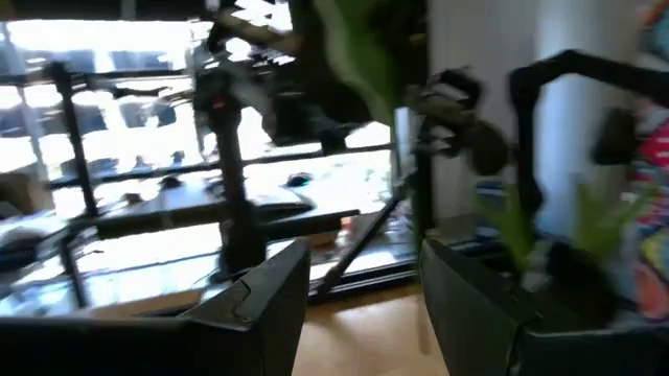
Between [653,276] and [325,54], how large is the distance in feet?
7.374

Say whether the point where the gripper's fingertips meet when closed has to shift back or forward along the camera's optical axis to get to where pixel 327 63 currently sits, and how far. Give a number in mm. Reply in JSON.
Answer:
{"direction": "forward", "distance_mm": 92}

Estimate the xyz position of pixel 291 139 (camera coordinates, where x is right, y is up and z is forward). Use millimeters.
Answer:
(-49, 55, 360)

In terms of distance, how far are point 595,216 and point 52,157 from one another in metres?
3.455

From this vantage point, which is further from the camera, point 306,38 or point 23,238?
point 23,238

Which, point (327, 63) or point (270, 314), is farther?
point (327, 63)

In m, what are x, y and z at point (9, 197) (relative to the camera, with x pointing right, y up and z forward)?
(-2.467, -0.049, 2.523)

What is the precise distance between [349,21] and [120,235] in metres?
0.930

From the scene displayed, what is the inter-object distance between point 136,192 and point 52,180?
2.247 metres

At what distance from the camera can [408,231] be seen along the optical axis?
714 millimetres

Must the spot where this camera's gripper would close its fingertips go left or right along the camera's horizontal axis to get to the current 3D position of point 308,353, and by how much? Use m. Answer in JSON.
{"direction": "left", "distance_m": 0.053}

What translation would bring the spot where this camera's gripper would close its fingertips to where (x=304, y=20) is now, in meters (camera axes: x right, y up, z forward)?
(-0.030, 0.123, 0.096)

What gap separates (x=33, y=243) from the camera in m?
1.566

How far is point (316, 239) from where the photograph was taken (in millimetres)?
1030

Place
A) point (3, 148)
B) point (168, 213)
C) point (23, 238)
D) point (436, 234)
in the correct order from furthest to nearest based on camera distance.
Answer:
point (3, 148), point (23, 238), point (168, 213), point (436, 234)

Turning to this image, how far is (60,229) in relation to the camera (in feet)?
5.518

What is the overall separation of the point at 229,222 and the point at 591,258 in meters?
0.501

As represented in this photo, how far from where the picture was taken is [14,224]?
160.7cm

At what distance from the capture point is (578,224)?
0.279 metres

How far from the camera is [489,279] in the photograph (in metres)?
0.074

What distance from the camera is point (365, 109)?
0.214 meters

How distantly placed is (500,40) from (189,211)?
2996 mm

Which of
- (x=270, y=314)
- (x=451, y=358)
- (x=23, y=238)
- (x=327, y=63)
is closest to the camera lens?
(x=270, y=314)

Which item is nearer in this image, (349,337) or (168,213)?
(349,337)

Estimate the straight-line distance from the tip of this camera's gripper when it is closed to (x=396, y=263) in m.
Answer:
0.669

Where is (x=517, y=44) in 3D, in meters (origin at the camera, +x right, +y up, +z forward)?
(1.527, 1.246, 2.841)

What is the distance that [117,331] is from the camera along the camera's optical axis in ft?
0.112
